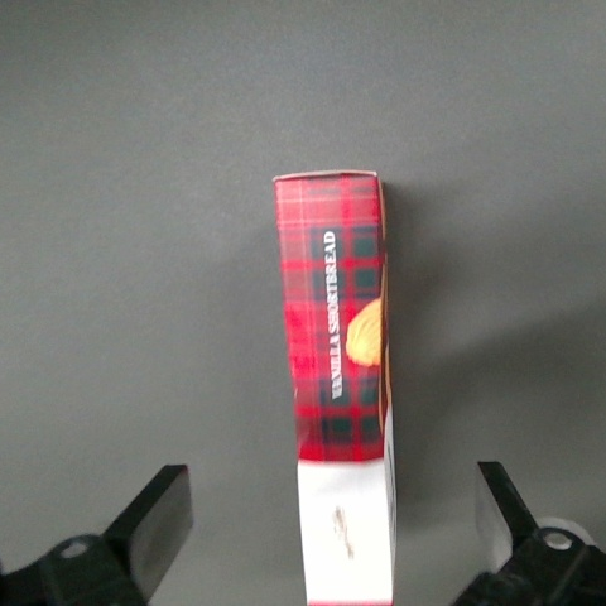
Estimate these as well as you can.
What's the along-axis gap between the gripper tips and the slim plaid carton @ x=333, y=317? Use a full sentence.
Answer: The fingertips would draw level with the slim plaid carton @ x=333, y=317 after a forward move of 47 mm.
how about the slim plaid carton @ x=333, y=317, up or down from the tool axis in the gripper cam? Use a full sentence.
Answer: To be aimed dead at the slim plaid carton @ x=333, y=317, I should move in my camera view up.
